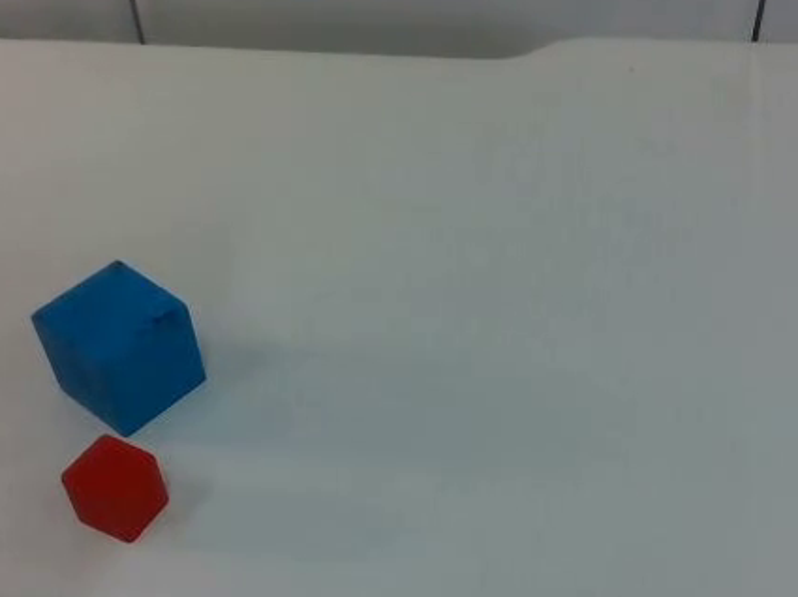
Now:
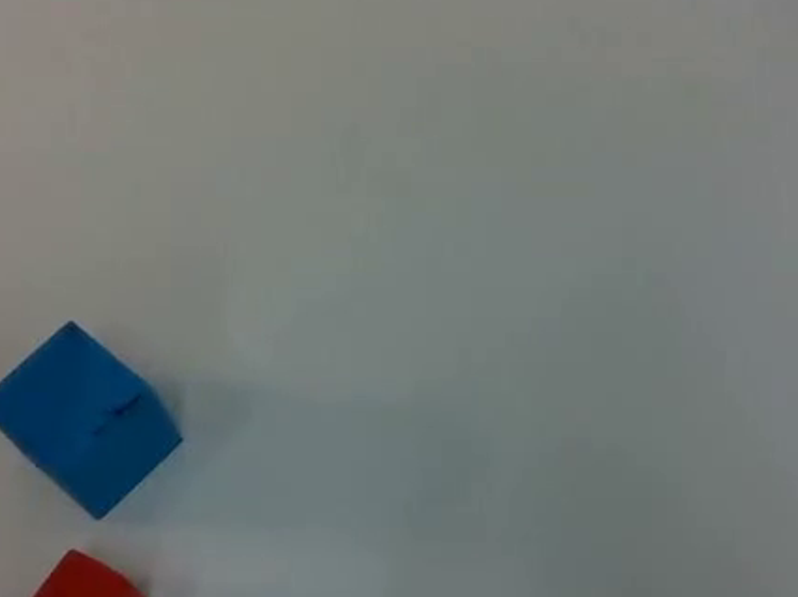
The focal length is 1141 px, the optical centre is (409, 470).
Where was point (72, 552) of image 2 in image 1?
[105, 437]
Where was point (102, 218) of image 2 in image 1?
[144, 228]
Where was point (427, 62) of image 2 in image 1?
[428, 129]
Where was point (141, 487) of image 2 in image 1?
[166, 415]
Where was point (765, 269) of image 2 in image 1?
[719, 265]
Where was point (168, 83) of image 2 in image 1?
[207, 140]
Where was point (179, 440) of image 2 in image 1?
[203, 377]
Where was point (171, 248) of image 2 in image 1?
[203, 248]
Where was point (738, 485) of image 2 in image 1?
[705, 414]
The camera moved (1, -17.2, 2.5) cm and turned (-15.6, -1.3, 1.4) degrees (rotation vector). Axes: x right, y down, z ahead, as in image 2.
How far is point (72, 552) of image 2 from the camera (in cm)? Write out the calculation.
Same point in image 1: (105, 437)
Lens distortion: small
With the camera's turn undone = (105, 437) rotated by (15.6, 1.3, -1.4) degrees = (115, 124)
Shift in y = 124 - 552 = -428 px
Pixels from centre = 124 - 470 = -346 px
Depth = (focal length · move down - pixels from centre · move ahead) / shift = (1141 · (-17.2) - (-346) · 2.5) / (-428) = (-19625.2 - (-865)) / (-428) = -18760.2 / (-428) = 43.8 cm
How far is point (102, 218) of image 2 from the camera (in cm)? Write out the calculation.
Same point in image 1: (144, 228)
Lens distortion: small
With the camera's turn undone = (144, 228) rotated by (15.6, 1.3, -1.4) degrees = (135, -116)
Shift in y = -116 - 218 = -334 px
Pixels from centre = -116 - 470 = -586 px
Depth = (focal length · move down - pixels from centre · move ahead) / shift = (1141 · (-17.2) - (-586) · 2.5) / (-334) = (-19625.2 - (-1465)) / (-334) = -18160.2 / (-334) = 54.4 cm
